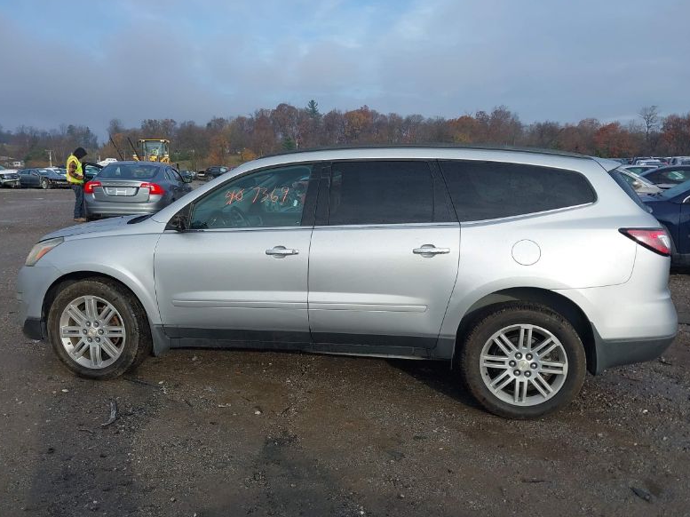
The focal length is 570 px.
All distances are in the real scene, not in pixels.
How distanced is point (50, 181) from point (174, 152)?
3162cm

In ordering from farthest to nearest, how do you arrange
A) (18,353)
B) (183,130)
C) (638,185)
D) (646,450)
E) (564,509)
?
(183,130), (638,185), (18,353), (646,450), (564,509)

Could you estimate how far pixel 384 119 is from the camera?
92.8ft

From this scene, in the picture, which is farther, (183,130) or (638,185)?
(183,130)

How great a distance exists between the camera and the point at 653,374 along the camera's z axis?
4701 millimetres

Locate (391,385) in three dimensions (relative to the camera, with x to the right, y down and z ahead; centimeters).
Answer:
(36, 98, 443)

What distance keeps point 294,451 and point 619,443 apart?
2.00 m

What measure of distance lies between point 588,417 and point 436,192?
1.84m

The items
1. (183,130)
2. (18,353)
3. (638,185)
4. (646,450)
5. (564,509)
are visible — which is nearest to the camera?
(564,509)

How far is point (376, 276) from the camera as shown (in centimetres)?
388

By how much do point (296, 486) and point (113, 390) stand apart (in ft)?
6.22

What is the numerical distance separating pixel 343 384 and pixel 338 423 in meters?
0.67

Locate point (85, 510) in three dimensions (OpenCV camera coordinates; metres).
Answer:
(-1.28, 1.24, 2.82)

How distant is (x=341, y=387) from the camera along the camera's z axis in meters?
4.38

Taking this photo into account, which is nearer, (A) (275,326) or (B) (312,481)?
(B) (312,481)

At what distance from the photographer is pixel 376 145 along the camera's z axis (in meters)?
4.32

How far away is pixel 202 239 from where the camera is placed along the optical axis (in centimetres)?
416

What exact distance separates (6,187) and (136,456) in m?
41.8

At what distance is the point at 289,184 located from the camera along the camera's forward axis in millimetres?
4271

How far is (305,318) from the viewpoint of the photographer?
4020mm

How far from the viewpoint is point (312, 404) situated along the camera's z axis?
407 cm

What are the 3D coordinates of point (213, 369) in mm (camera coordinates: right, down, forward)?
(-1083, 910, 4711)

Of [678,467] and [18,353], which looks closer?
[678,467]
